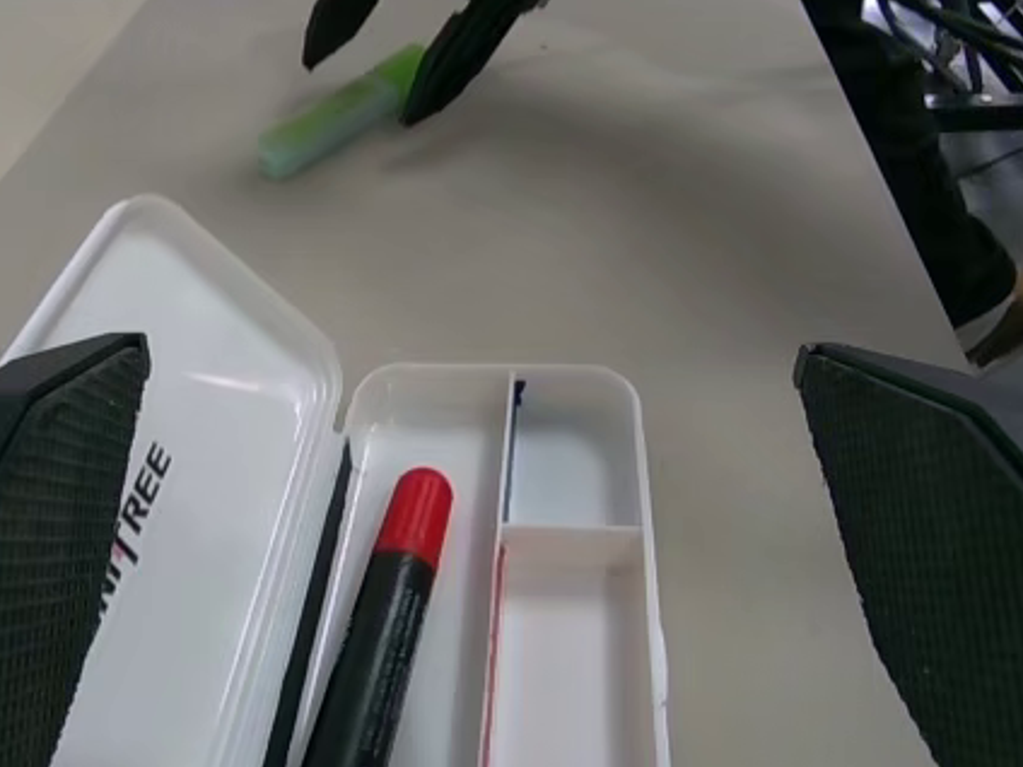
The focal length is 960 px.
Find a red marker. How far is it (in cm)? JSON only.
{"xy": [370, 666], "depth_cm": 22.8}
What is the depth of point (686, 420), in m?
0.294
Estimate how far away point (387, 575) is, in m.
0.247
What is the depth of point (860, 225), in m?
0.368
